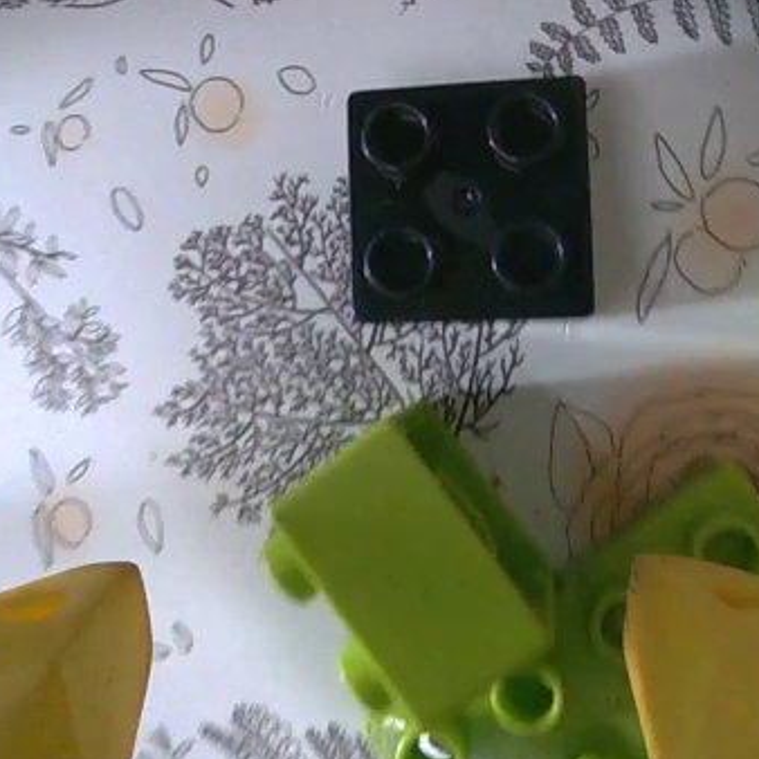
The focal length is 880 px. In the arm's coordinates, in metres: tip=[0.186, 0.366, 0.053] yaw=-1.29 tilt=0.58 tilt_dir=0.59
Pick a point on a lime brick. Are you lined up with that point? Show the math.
Lime brick: at (427, 573)
Where the gripper would land: (398, 588)
Offset right in the picture ≈ 0.003 m
Offset up in the picture ≈ 0.001 m
Picture right, in the arm's axes = (cos(yaw), sin(yaw)) = (cos(-1.29), sin(-1.29)) = (0.277, -0.961)
Picture up, in the arm's axes = (-sin(yaw), cos(yaw)) = (0.961, 0.277)
Move = offset right × picture right + offset up × picture up = 0.003 × (0.277, -0.961) + 0.001 × (0.961, 0.277) = (0.002, -0.003) m
Target = tip + move = (0.186, 0.366) + (0.002, -0.003) = (0.188, 0.363) m
Length of the move = √(0.002² + (-0.003)²) = 0.004 m
Lined up (within 0.02 m)? 0.004 < 0.02, so yes
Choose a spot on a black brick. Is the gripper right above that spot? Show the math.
Black brick: at (468, 198)
Where the gripper would land: (398, 588)
Offset right in the picture ≈ 0.008 m
Offset up in the picture ≈ 0.047 m
Picture right, in the arm's axes = (cos(yaw), sin(yaw)) = (cos(-1.29), sin(-1.29)) = (0.277, -0.961)
Picture up, in the arm's axes = (-sin(yaw), cos(yaw)) = (0.961, 0.277)
Move = offset right × picture right + offset up × picture up = 0.008 × (0.277, -0.961) + 0.047 × (0.961, 0.277) = (0.047, 0.005) m
Target = tip + move = (0.186, 0.366) + (0.047, 0.005) = (0.233, 0.371) m
Length of the move = √(0.047² + 0.005²) = 0.047 m
Lined up (within 0.02 m)? 0.047 ≥ 0.02, so no
